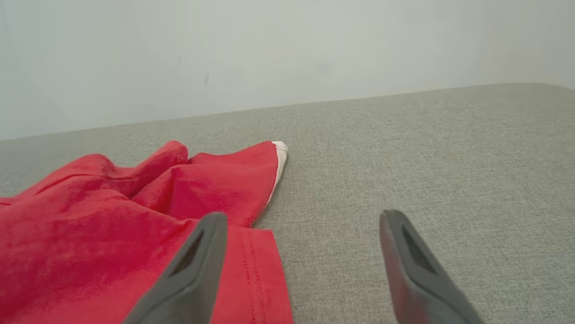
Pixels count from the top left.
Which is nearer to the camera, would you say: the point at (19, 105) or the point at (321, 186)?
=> the point at (321, 186)
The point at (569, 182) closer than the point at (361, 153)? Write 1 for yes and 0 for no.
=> 1
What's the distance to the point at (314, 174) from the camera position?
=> 30.5 cm
